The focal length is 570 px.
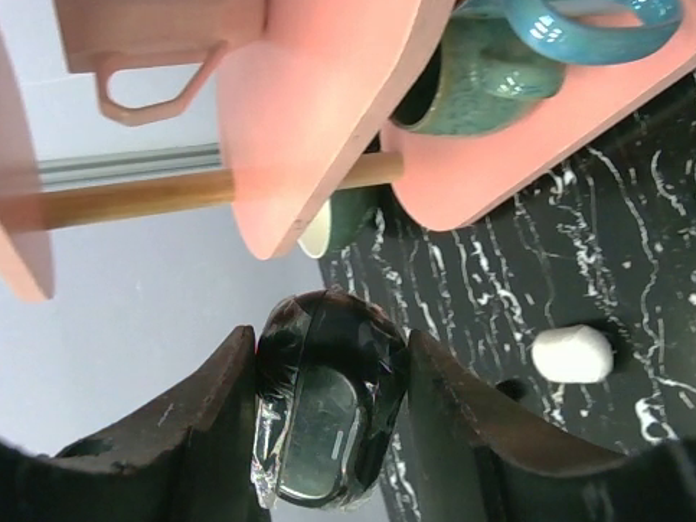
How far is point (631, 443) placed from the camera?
387 millimetres

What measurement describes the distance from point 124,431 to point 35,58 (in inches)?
27.22

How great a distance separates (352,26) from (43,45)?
1.747ft

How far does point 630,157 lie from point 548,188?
0.074 metres

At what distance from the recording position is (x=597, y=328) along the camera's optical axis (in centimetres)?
39.8

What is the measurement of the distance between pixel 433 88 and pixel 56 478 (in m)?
0.331

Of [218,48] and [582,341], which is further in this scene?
[582,341]

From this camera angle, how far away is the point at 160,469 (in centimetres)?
6.4

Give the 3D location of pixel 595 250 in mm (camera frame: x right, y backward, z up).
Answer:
(170, -387, 7)

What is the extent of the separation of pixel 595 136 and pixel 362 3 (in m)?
0.195

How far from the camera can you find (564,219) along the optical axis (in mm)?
409

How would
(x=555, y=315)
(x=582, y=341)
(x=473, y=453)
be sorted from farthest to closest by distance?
(x=555, y=315), (x=582, y=341), (x=473, y=453)

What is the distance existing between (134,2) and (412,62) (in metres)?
0.157

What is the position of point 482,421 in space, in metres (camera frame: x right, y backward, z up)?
(0.020, -0.085, -0.024)

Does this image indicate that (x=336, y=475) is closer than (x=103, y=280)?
Yes

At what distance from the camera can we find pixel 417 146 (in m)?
0.518

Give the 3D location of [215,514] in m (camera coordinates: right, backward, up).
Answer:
(-0.018, -0.076, -0.034)

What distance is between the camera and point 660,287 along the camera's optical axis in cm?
34.6

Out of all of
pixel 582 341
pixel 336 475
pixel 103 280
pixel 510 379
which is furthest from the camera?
pixel 103 280

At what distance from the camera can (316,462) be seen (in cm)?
14.2

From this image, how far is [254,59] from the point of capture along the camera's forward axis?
36.8cm

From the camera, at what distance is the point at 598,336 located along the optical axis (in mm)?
382
